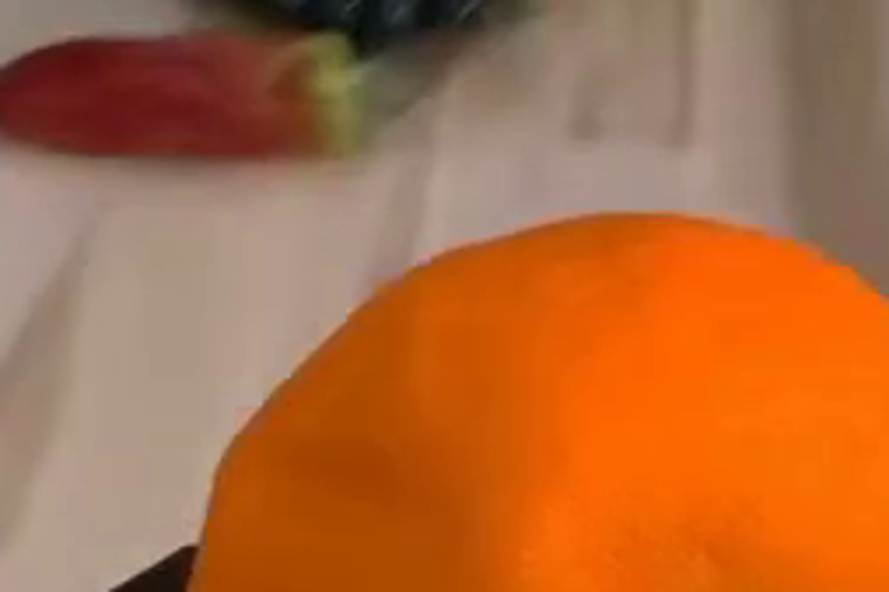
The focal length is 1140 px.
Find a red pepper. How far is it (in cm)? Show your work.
Position in the image: (218, 92)
Edges: (169, 36), (169, 155)
Size in pixels = 155 - 36 = 119 px
Physical size: about 3.7 cm
Depth = focal length * physical size / size in pixels = 1140 * 3.7 / 119 = 35.4 cm
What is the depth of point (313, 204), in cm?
36.9
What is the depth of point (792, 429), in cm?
7.5
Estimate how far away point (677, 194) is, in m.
0.376
